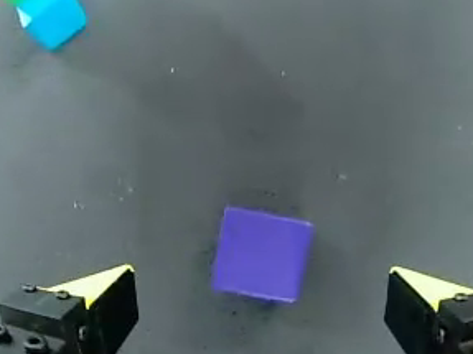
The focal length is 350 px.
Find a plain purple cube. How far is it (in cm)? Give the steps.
Location: (261, 260)
Opposite edges: (218, 247), (306, 264)
Size in the image = √((306 − 218)² + (264 − 247)²) = 90 px
True size ≈ 3.1 cm
Distance = focal length × true size / size in the image = 350 × 3.1 / 90 = 12.1 cm
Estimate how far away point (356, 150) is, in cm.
15.4
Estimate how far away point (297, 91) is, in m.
0.162
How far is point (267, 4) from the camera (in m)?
0.177
